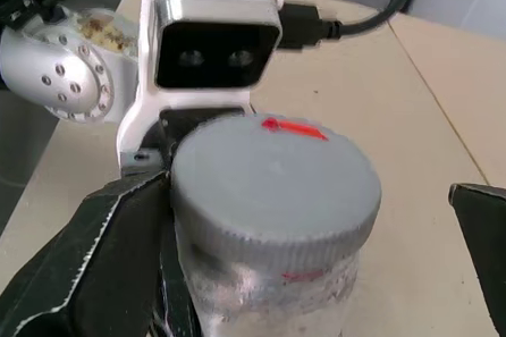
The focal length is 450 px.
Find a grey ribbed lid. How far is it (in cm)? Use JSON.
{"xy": [271, 199], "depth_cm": 9.4}
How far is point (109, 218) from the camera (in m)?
0.070
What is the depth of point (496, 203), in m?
0.085
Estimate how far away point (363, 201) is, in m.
0.098
